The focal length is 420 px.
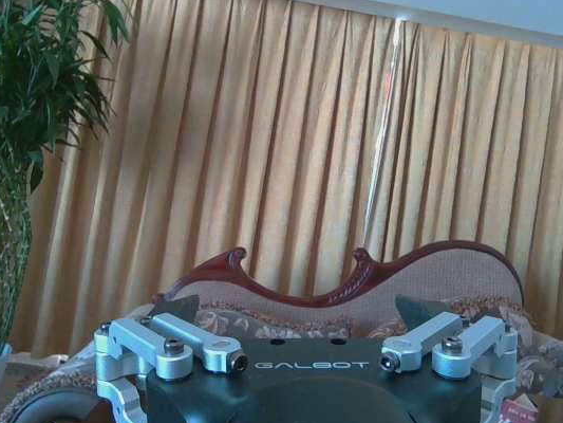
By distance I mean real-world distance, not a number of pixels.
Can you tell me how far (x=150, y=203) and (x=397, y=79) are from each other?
5.401ft

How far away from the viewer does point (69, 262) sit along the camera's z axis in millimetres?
2348

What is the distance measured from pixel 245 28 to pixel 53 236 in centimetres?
163.8

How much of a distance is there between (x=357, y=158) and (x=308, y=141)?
30.4 centimetres

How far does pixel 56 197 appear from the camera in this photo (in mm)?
2352

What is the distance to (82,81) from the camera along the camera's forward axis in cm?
178.2

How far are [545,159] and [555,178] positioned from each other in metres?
0.13

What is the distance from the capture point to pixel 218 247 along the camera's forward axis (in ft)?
7.90

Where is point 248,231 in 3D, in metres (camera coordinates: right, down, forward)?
(-0.191, 0.114, 2.429)

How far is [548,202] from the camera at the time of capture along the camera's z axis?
2.59m

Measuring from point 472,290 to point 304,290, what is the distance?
0.94 meters

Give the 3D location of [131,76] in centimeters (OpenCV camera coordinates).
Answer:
(-87.1, -78.2, 238.6)

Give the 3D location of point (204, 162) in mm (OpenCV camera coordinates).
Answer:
(-451, -288, 2429)

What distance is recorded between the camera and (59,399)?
37.35 inches

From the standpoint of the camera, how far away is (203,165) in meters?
2.43

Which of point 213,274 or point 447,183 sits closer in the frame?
point 213,274

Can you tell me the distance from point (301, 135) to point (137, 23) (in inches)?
45.57

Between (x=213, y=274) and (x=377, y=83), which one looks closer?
(x=213, y=274)

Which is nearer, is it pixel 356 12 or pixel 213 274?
pixel 213 274

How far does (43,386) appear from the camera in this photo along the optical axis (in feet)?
3.11

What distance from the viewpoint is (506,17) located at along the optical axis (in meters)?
2.18
